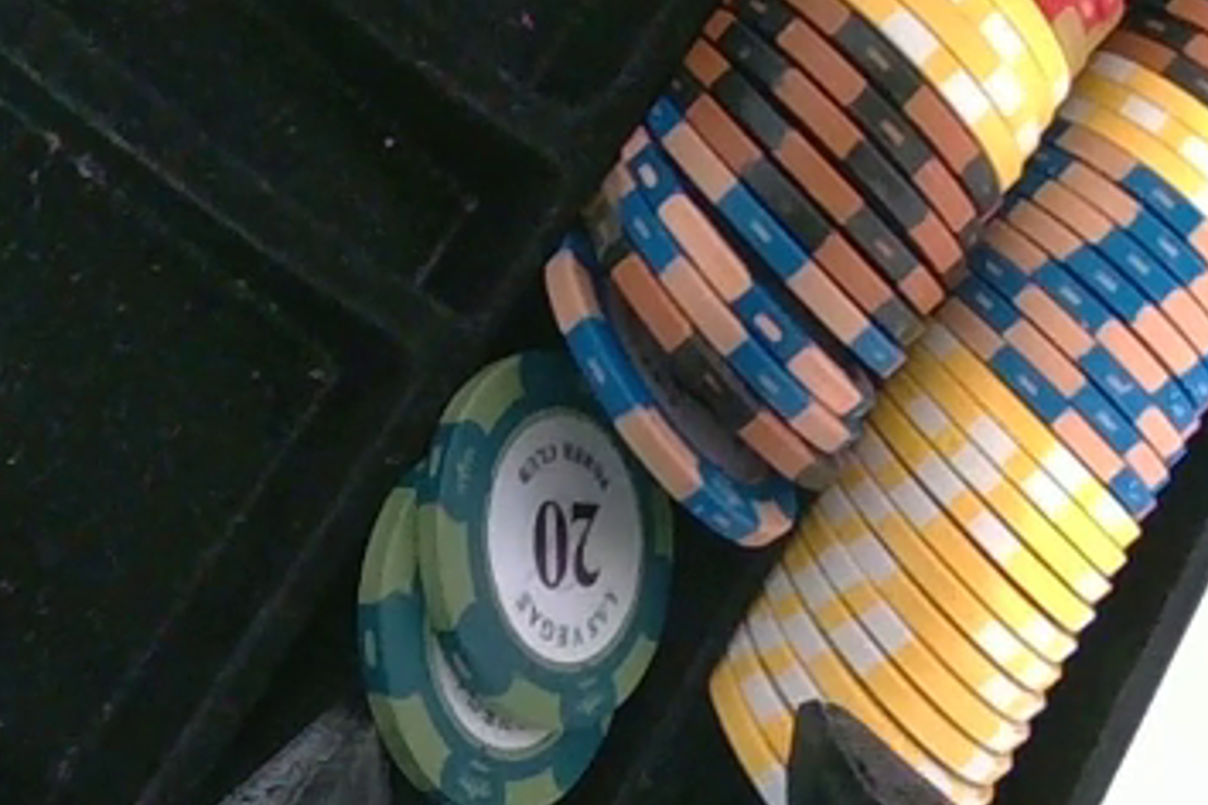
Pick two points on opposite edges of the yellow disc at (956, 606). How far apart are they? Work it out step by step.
True size ≈ 3.5 cm
Edges: (815, 501), (1056, 680)
Apparent size = √((1056 − 815)² + (680 − 501)²) = 300 px
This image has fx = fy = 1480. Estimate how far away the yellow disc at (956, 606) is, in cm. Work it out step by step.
Depth = focal length × true size ÷ apparent size = 1480 × 3.5 ÷ 300 = 17.3 cm
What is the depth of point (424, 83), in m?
0.146
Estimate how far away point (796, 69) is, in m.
0.147
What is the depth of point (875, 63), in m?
0.147
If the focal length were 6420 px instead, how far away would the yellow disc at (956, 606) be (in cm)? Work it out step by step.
Depth = focal length × true size ÷ apparent size = 6420 × 3.5 ÷ 300 = 74.9 cm
